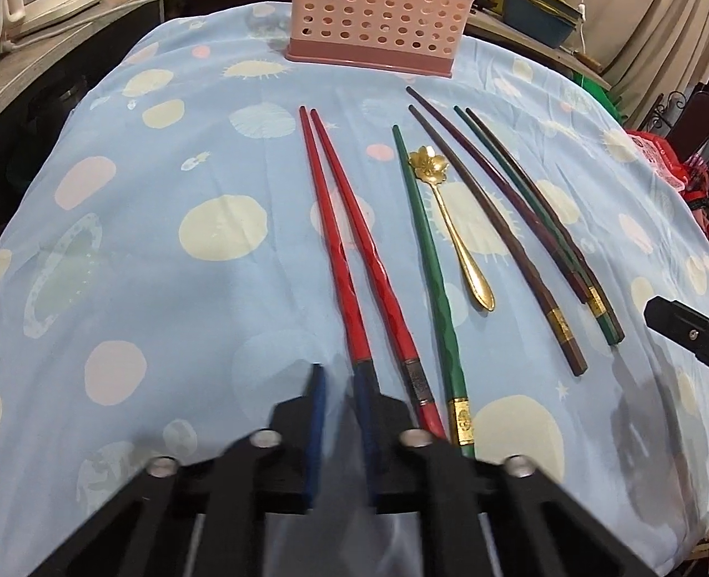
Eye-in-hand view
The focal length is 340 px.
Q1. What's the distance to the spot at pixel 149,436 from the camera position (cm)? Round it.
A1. 10 centimeters.

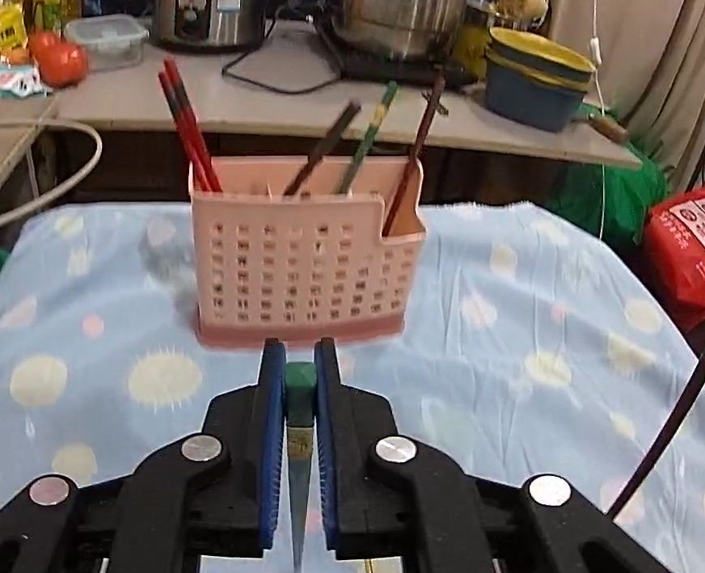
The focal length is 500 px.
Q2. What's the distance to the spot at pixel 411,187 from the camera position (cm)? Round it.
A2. 41 centimeters.

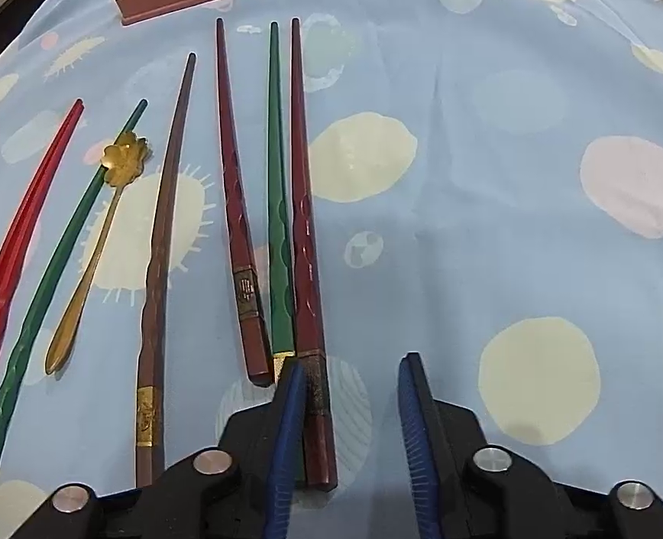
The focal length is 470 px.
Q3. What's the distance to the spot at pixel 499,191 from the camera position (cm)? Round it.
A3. 15 centimeters.

